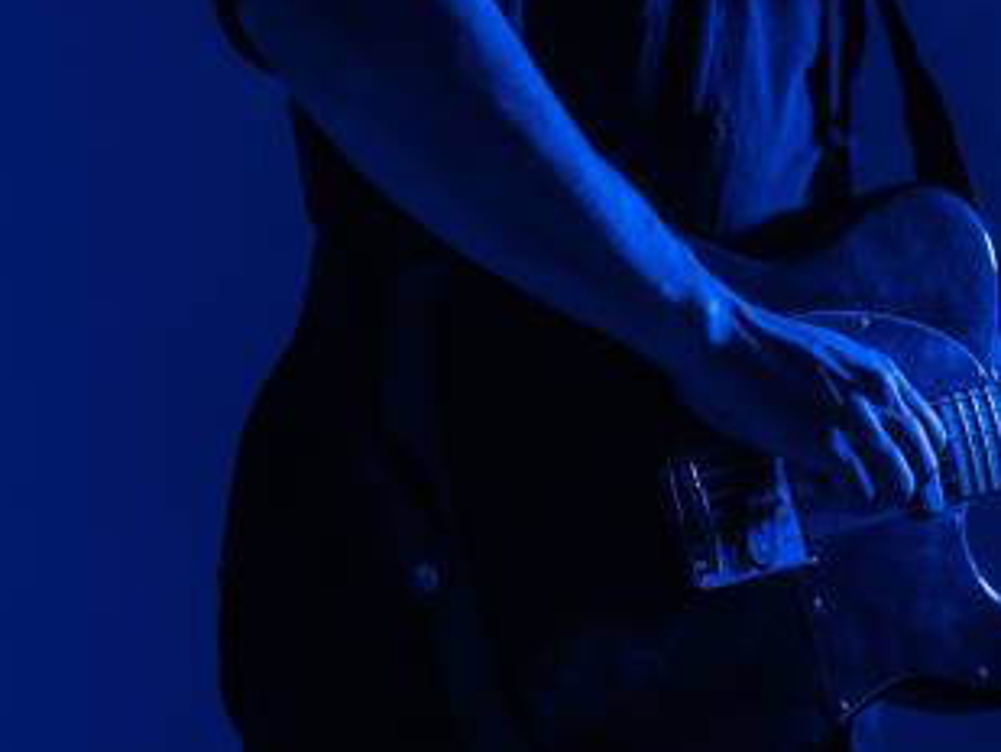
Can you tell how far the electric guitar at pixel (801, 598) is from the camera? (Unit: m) The z-distance from the camera to the electric guitar at pixel (801, 598) is 2.046 meters.
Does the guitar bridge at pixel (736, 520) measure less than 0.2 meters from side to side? Yes.
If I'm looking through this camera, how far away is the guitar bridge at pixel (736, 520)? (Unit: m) Relative to the camera, the guitar bridge at pixel (736, 520) sits at a depth of 2.013 meters.
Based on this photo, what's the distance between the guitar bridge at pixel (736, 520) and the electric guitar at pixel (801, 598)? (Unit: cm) In the real scene, the guitar bridge at pixel (736, 520) and the electric guitar at pixel (801, 598) are separated by 7.6 centimeters, point to point.
